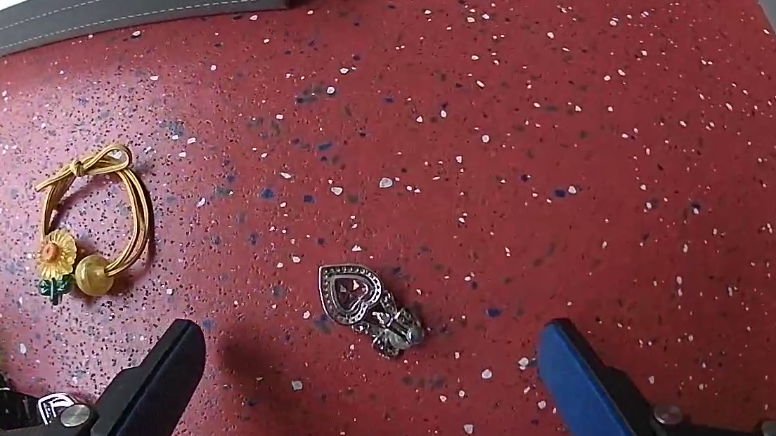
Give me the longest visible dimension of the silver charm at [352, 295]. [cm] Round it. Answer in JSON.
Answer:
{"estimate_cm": 3}
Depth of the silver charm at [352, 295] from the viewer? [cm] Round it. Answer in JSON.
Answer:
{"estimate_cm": 12}
